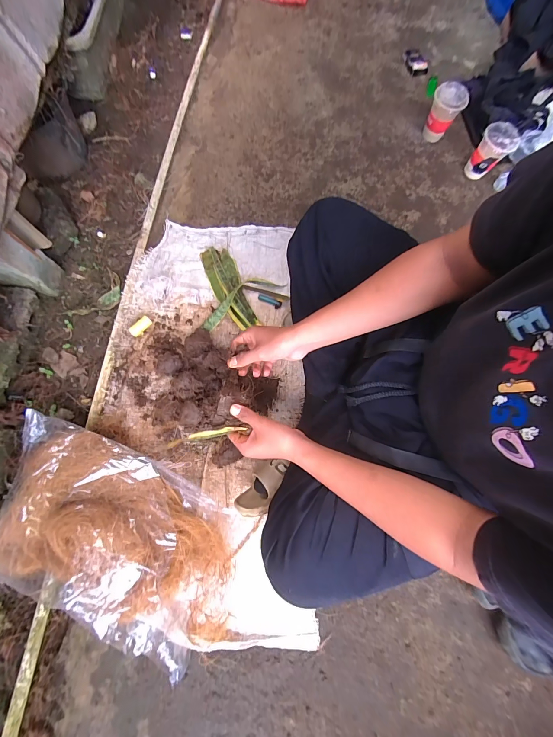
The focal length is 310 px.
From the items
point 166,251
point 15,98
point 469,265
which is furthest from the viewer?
point 166,251

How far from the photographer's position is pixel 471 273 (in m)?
0.376

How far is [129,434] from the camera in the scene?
0.675 meters

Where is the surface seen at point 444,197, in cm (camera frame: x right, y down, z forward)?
(49.1, -50.3, 89.4)

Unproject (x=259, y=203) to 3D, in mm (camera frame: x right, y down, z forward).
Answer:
(-48, -475, 881)

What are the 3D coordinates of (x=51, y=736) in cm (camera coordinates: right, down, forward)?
(-40.6, 66.4, 55.1)

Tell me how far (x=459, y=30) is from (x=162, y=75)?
44.53 inches

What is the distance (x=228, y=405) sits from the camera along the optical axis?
1.609 ft

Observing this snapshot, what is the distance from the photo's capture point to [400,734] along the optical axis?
22.00 inches

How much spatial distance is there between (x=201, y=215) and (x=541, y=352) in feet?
2.769

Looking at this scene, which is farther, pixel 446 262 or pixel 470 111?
pixel 470 111

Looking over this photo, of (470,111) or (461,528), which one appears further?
(470,111)

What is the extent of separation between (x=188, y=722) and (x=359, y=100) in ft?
5.439

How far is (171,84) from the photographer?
0.983 meters

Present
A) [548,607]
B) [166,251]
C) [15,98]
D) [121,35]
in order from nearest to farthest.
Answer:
[548,607] < [15,98] < [166,251] < [121,35]

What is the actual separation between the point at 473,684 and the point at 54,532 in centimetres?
81.7

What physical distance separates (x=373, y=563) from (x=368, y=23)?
176.7cm

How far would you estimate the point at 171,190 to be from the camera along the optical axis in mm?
877

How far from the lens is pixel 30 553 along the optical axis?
0.546m

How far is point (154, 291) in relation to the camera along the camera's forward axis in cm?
74.5

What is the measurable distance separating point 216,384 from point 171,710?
602 mm

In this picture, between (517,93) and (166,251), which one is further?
(517,93)

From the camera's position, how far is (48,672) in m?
0.576
